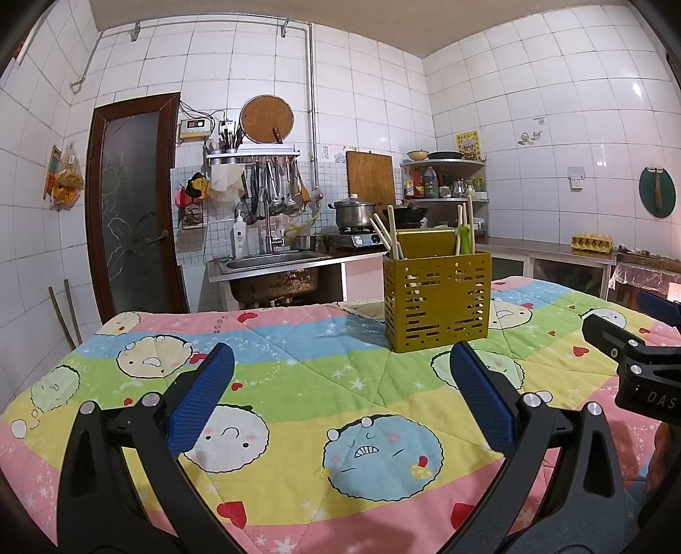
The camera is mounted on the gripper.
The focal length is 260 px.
So how far away from us is the point at column 170, row 339 in this picture? [m] Round it. Leave out the unit.
Answer:
0.4
What depth does the camera see the point at column 115, row 251 at? [m] Round it. Leave out the unit.
Answer:
1.2
What's the distance from my viewpoint to the point at column 193, row 99? [m] Round it. Leave out the unit.
Answer:
1.2
Is it the point at column 301, row 289 or the point at column 437, row 142 that's farther from the camera?
Answer:
point at column 437, row 142
Estimate the distance between the camera and the point at column 270, row 365. [m] Round it. Leave out the unit.
Answer:
0.3
Give me the range from the camera to the point at column 448, row 75. [m] Round it. Leave out the unit.
Answer:
1.9
